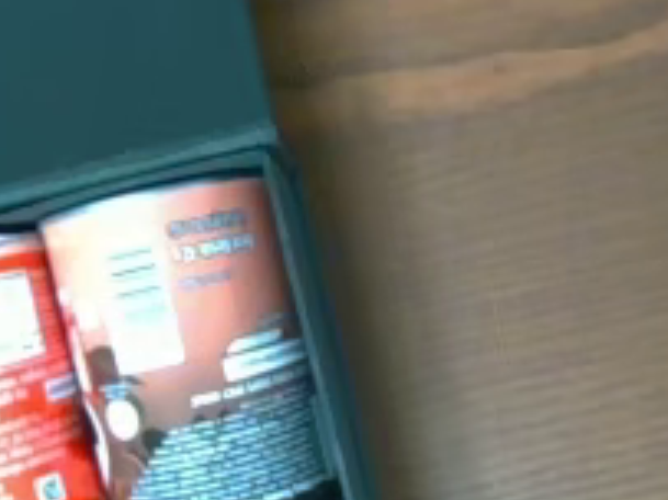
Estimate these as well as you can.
So which is further, pixel column 166, row 333 or pixel column 620, row 462?
A. pixel column 166, row 333 B. pixel column 620, row 462

B

Measure how far pixel column 347, row 67 and pixel column 360, row 225 are from each other.
A. 11 mm B. 5 mm C. 51 mm D. 24 mm

C

Estimate the distance between the camera and pixel column 475, row 100.
A. 200 mm B. 348 mm

B

is pixel column 347, row 67 nearer to camera compared to pixel column 251, row 159
A. Yes B. No

B

